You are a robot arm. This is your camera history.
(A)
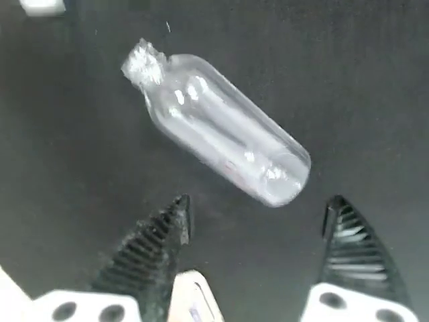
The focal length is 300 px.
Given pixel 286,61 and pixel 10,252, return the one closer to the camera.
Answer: Pixel 286,61.
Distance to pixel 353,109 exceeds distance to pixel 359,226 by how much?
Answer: 104 mm.
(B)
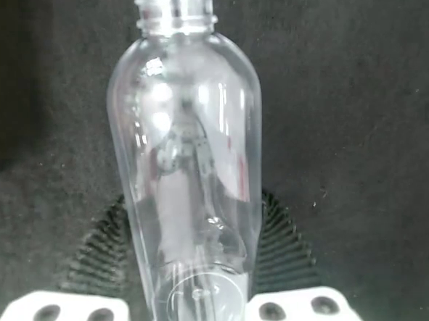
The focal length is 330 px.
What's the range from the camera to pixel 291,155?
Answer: 142 mm.
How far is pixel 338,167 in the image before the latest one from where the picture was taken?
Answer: 228 mm.
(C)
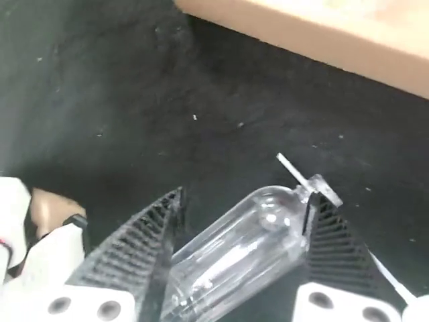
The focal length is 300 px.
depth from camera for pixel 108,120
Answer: 199 mm.
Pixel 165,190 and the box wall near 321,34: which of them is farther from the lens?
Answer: Pixel 165,190.
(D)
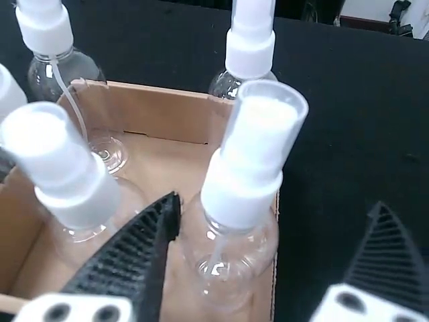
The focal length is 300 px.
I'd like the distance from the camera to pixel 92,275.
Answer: 86 mm.
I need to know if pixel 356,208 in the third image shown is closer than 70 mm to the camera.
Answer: No.
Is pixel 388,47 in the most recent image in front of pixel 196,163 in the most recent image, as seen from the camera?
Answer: No.
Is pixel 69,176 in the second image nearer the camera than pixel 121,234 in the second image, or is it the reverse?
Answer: Pixel 121,234 in the second image.
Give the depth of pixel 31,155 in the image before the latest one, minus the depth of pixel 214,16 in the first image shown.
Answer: 56 mm.
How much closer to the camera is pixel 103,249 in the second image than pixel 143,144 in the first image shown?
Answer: 93 mm.
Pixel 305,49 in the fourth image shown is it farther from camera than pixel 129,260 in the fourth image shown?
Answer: Yes.
